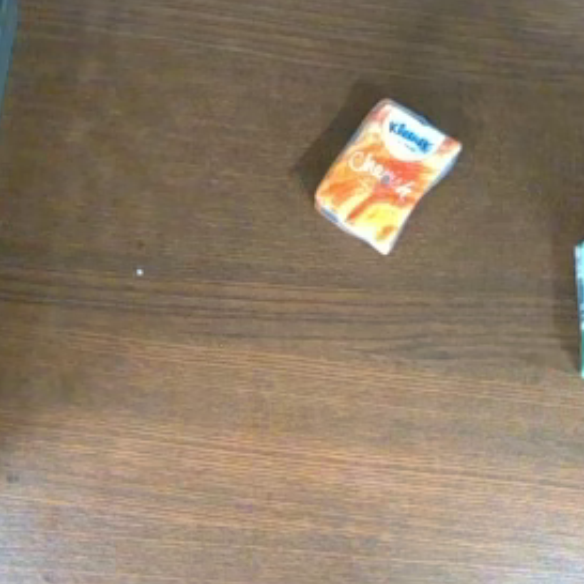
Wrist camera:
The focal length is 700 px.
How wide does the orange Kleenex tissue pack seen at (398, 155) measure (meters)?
~0.050 meters

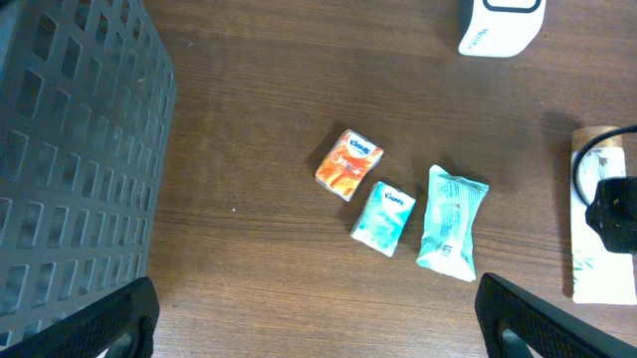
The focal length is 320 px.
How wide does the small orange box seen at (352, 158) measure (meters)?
~0.051 meters

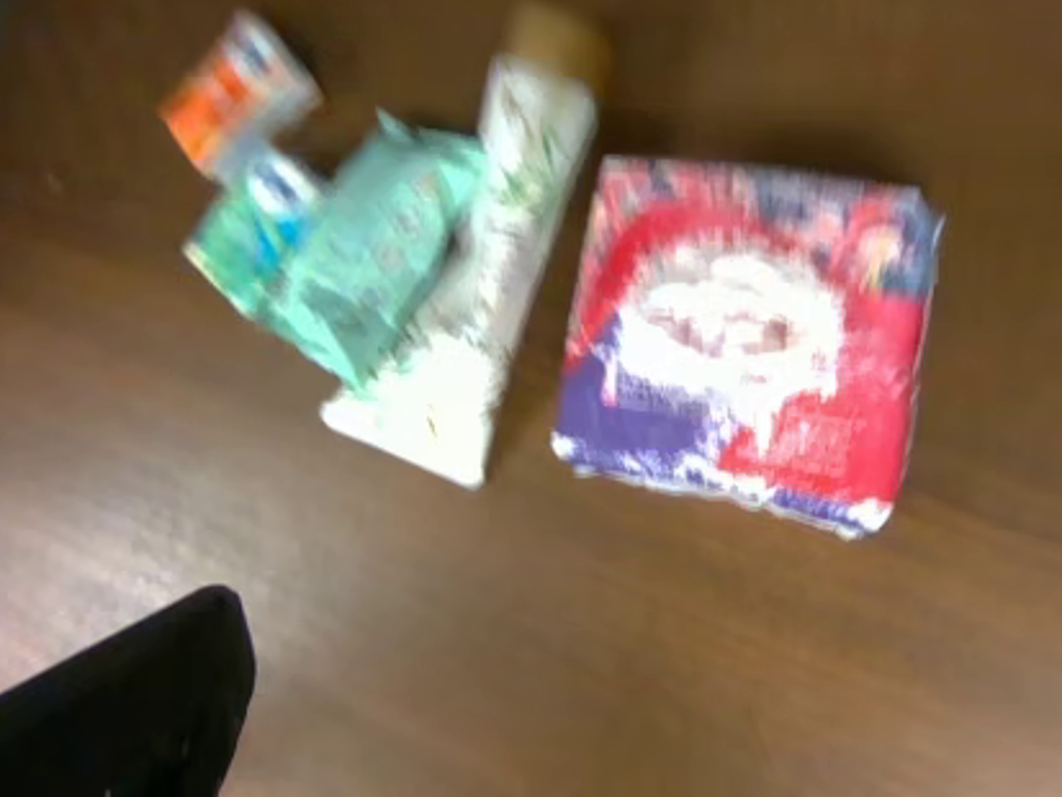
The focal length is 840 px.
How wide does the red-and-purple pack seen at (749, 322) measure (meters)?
~0.130 meters

